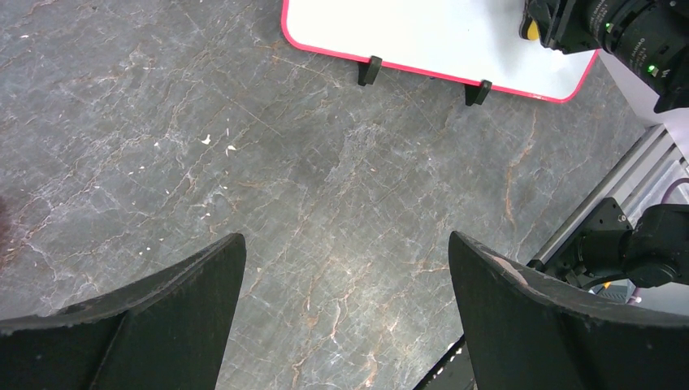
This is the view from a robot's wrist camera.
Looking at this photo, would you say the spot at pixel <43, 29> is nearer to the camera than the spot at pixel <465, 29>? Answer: Yes
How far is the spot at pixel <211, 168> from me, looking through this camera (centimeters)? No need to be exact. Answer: Approx. 35 centimetres
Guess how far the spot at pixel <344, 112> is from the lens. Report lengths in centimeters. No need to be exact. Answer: Approx. 41 centimetres
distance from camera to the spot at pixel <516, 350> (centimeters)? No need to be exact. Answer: Approx. 9 centimetres
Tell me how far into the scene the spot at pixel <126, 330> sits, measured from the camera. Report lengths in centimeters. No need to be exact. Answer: Approx. 7 centimetres
